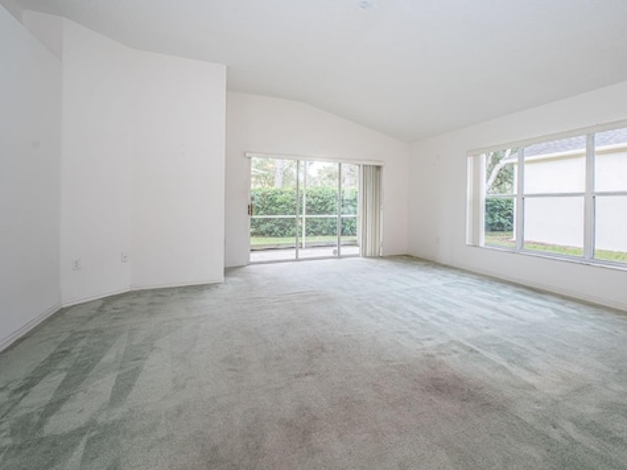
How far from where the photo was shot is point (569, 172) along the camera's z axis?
13.5ft

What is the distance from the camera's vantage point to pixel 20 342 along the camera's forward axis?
310cm

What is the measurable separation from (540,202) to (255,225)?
5080 millimetres

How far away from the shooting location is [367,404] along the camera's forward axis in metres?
1.96

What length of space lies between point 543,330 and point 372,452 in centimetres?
226

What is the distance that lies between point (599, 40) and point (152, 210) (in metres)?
5.42

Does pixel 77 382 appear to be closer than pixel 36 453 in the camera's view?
No

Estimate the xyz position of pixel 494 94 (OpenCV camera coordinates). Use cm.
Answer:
(250, -194, 429)

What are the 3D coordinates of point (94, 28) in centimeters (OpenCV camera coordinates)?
(-244, -236, 412)

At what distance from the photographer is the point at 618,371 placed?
2134 mm

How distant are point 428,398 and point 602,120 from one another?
387 centimetres

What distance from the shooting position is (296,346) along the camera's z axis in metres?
2.82

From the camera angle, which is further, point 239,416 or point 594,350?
point 594,350

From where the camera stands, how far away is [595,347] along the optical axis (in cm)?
251

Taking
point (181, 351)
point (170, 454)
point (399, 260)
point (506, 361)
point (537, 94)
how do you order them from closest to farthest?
1. point (170, 454)
2. point (506, 361)
3. point (181, 351)
4. point (537, 94)
5. point (399, 260)

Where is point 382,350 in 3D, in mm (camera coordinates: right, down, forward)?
(564, 913, 2663)

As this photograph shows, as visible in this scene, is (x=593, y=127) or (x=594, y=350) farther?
(x=593, y=127)

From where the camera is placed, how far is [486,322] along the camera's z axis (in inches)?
123

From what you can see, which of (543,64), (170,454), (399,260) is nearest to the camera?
(170,454)

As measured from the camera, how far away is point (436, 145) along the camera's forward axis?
6510 millimetres

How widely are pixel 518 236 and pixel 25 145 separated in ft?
19.4

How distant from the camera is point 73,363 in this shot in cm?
268

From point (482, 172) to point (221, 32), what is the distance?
4414mm
